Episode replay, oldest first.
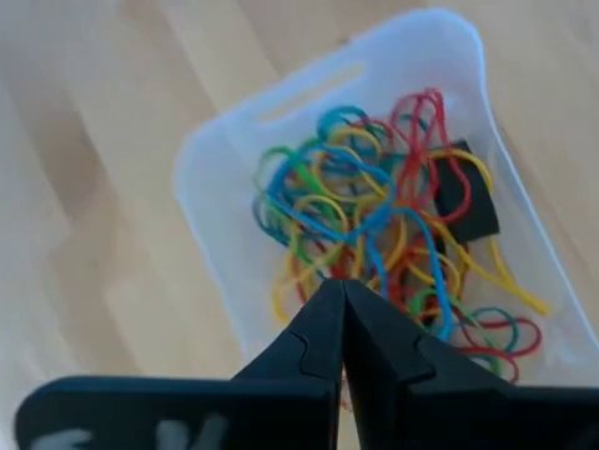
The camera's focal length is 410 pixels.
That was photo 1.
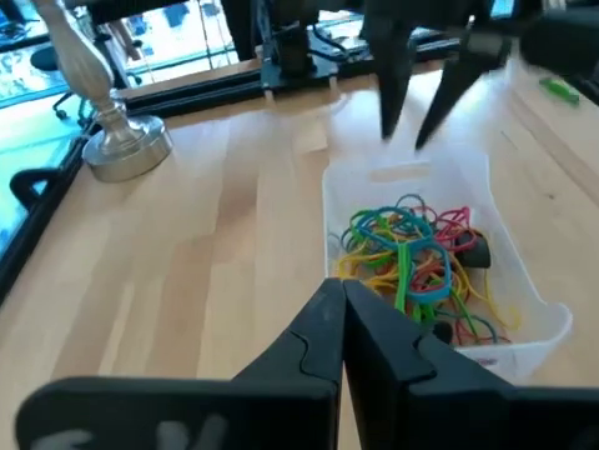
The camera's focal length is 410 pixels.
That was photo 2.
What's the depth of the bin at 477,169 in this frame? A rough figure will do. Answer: 45 cm
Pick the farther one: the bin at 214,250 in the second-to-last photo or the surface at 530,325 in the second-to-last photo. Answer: the bin at 214,250 in the second-to-last photo
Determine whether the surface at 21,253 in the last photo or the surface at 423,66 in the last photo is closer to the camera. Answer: the surface at 21,253 in the last photo
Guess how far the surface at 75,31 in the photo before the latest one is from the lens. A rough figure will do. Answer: 29 cm
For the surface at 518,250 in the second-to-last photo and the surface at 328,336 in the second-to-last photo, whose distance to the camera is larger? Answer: the surface at 518,250 in the second-to-last photo
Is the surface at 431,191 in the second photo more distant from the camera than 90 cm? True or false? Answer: false
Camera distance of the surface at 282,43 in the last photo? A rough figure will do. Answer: 64 cm
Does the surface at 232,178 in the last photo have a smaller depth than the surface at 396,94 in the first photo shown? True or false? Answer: false
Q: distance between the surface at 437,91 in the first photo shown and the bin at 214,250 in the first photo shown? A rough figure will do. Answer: 16 cm
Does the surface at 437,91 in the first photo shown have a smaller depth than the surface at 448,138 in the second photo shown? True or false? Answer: true
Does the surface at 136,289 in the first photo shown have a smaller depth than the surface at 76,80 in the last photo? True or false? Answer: true
